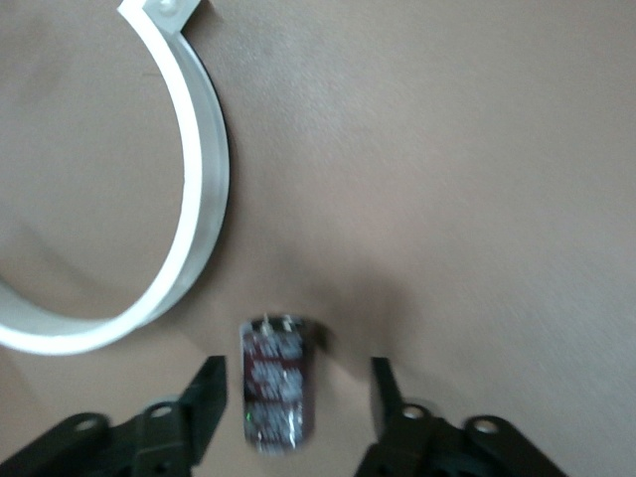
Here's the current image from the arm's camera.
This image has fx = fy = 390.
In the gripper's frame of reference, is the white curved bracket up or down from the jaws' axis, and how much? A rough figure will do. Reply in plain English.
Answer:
Approximately 2 centimeters up.
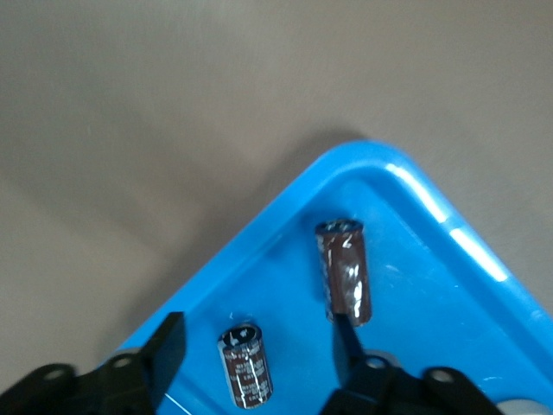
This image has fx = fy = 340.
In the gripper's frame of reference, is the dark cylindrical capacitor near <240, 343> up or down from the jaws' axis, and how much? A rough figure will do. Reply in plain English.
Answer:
Approximately 3 centimeters down.
